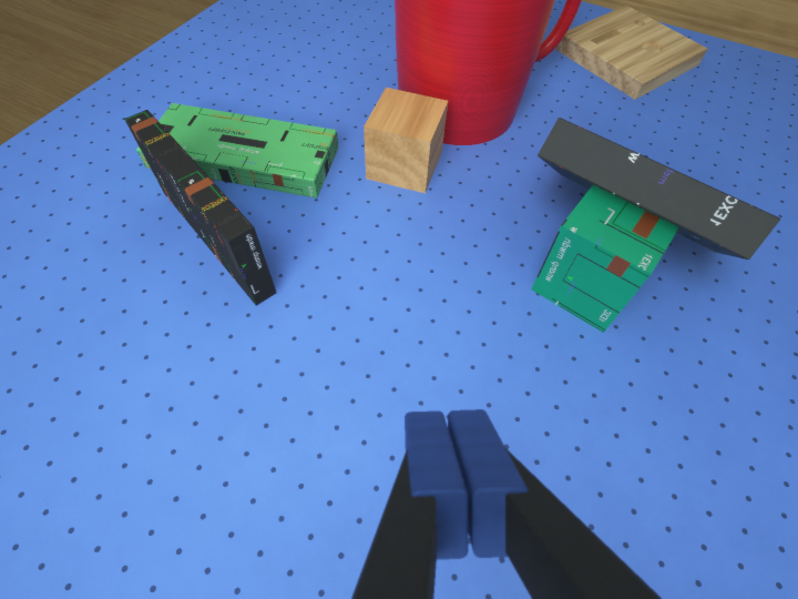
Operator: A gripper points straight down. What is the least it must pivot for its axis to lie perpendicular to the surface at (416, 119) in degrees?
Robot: 0
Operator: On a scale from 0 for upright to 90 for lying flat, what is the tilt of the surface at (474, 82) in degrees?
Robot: 3
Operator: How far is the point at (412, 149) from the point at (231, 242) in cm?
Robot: 12.8
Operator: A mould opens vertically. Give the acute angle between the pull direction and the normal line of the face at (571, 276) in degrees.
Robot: 90
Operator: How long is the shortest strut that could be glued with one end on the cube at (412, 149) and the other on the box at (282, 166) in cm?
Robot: 2.6
